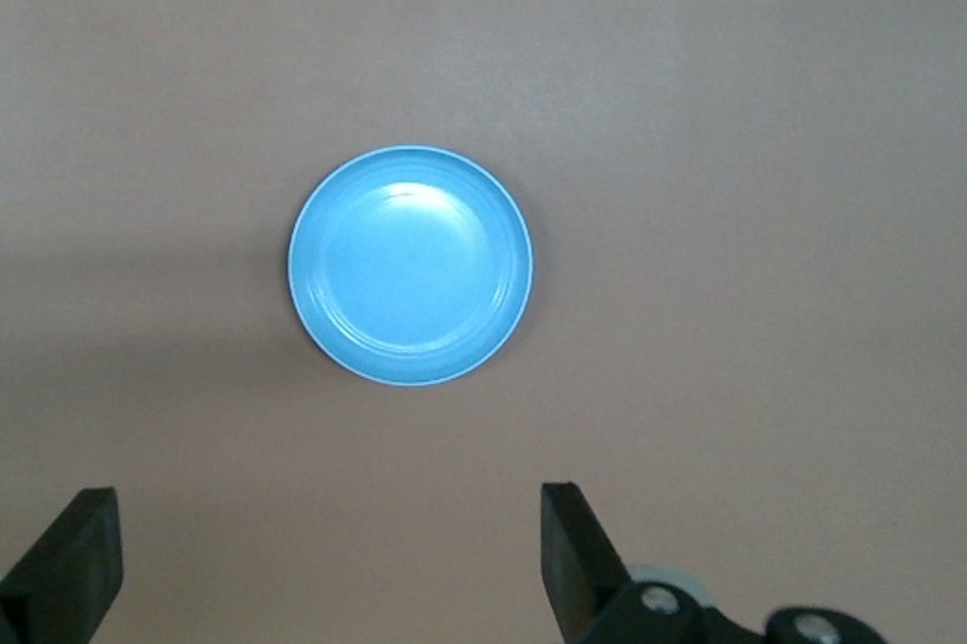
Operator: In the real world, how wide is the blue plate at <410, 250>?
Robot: 19.8 centimeters.
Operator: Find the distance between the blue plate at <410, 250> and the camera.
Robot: 59.5 centimeters.
